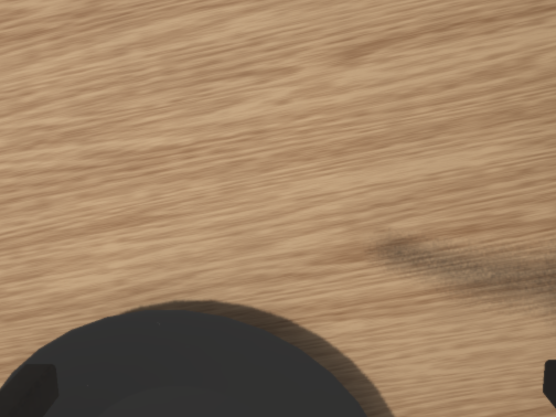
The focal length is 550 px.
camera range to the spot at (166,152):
0.268m
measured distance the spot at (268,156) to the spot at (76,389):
0.155m
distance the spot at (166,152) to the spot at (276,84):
0.063m
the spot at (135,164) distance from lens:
0.270m
